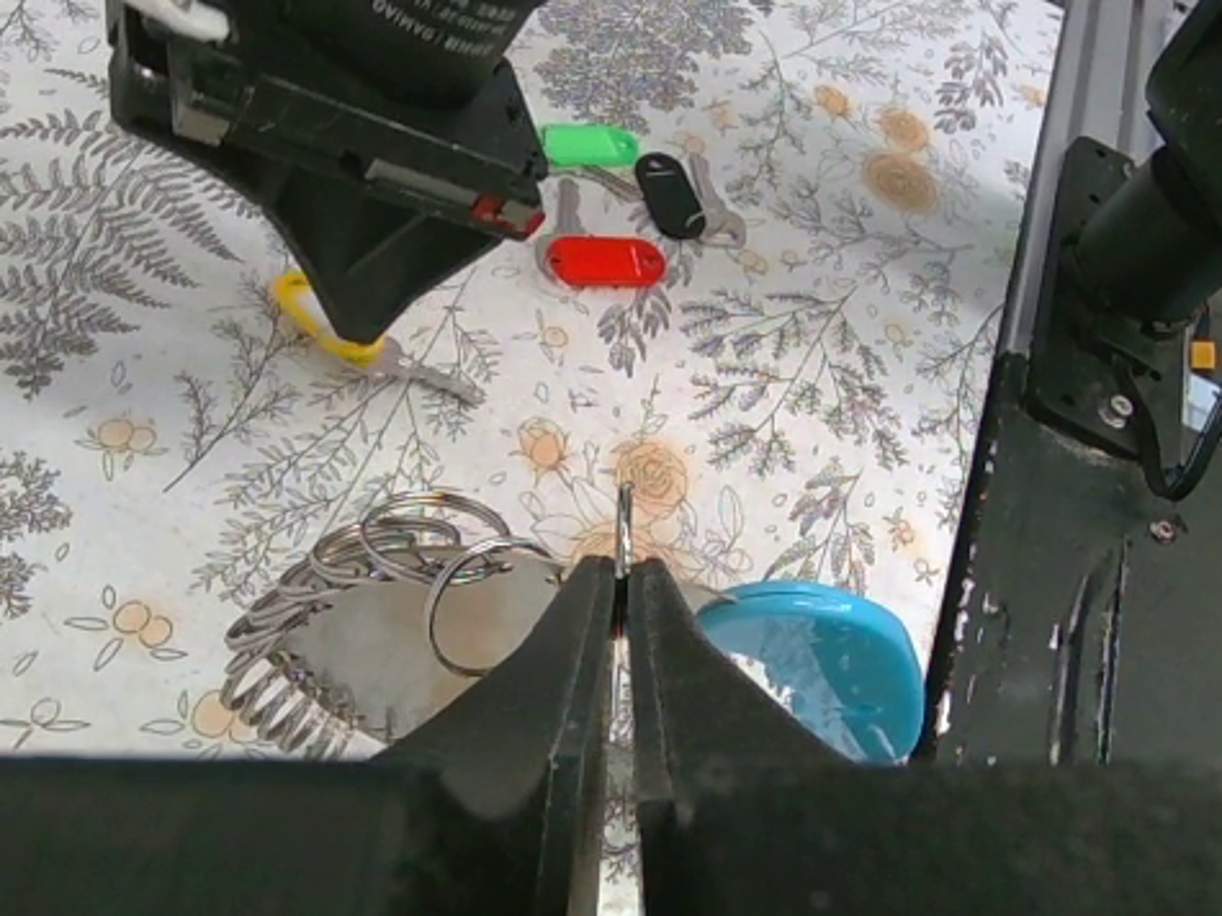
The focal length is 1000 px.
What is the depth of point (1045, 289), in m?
0.452
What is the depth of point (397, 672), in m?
0.286
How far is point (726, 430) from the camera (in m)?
0.368
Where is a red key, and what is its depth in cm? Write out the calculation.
Pixel: (587, 261)
Opposite edges: (549, 262), (665, 262)
Span in pixels = 665 - 549 = 116 px
Real span ≈ 4.7 cm
Distance from the camera = focal length × real span / span in pixels = 1000 × 4.7 / 116 = 40.5 cm
